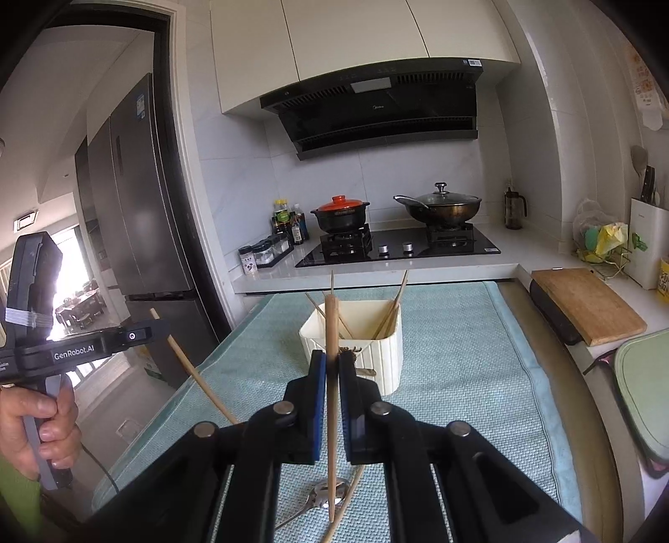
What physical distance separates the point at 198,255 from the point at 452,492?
101.8cm

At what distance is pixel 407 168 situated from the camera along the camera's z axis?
113.9cm

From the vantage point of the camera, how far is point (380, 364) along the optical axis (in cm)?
39.0

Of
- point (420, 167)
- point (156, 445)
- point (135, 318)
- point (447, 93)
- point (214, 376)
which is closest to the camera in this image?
point (156, 445)

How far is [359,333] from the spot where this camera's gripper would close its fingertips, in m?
0.384

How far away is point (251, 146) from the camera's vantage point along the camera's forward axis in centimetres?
110.8

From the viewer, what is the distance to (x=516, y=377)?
355 mm

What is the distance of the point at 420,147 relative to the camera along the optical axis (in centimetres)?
107.0

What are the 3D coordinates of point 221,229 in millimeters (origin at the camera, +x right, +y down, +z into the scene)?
(-431, -237, 933)

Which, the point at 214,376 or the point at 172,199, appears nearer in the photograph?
the point at 214,376

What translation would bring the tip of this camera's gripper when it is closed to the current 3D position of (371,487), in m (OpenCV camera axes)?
(0.054, 0.231, 0.138)

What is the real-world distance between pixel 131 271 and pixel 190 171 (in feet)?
2.631

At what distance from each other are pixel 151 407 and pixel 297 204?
76.64 inches

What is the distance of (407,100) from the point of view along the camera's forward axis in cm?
83.8

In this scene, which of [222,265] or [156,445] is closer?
[156,445]

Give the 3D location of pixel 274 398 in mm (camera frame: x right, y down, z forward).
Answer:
(-110, 216, 467)

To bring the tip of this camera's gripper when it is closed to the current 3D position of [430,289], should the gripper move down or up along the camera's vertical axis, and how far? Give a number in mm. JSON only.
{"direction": "up", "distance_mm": 36}

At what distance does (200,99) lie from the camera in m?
0.732

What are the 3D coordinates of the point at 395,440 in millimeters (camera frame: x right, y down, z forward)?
(19, 44, 64)

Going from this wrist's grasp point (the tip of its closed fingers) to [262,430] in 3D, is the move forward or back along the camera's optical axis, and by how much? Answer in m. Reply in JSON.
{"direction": "back", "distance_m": 0.063}

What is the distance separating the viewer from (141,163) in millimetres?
801

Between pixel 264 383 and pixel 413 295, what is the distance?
1.543 feet

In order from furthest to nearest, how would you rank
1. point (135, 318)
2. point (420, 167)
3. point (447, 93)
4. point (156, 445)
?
point (135, 318)
point (420, 167)
point (447, 93)
point (156, 445)

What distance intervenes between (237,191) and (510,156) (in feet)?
4.364

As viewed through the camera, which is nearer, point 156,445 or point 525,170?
point 156,445

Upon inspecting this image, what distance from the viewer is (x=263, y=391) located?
1.593 ft

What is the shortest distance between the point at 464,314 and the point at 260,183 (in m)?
1.111
